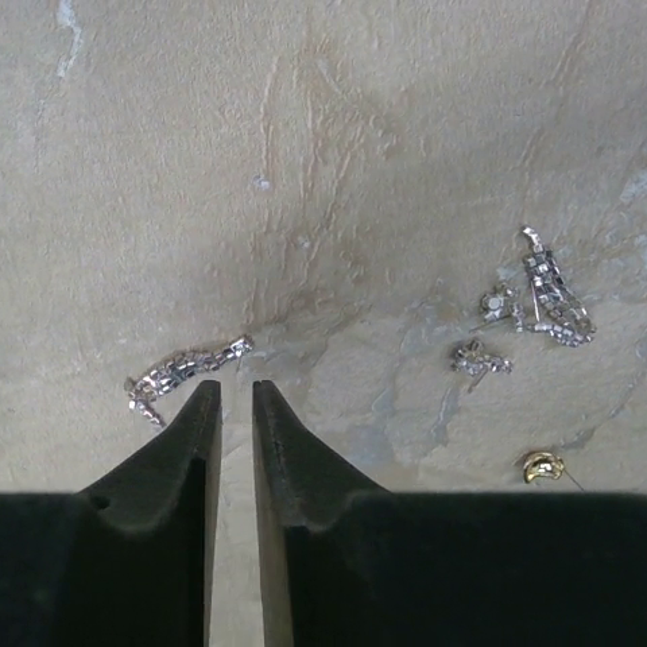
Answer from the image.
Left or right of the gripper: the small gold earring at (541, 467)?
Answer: right
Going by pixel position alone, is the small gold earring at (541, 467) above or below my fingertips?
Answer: below
